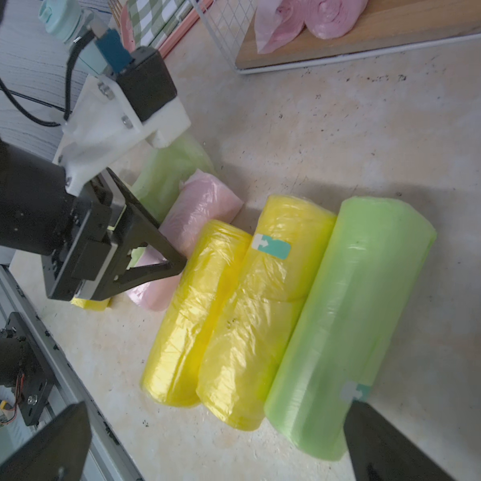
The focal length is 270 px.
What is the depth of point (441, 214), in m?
0.159
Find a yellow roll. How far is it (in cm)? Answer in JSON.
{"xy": [261, 311], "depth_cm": 16.1}
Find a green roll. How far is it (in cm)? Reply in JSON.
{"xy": [383, 237], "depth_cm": 13.2}
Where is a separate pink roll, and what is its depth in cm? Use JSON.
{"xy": [330, 15], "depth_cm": 20.1}
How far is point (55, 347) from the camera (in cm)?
38.1
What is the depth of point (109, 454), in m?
0.270
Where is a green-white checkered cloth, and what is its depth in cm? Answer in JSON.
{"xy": [156, 17], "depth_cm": 40.0}
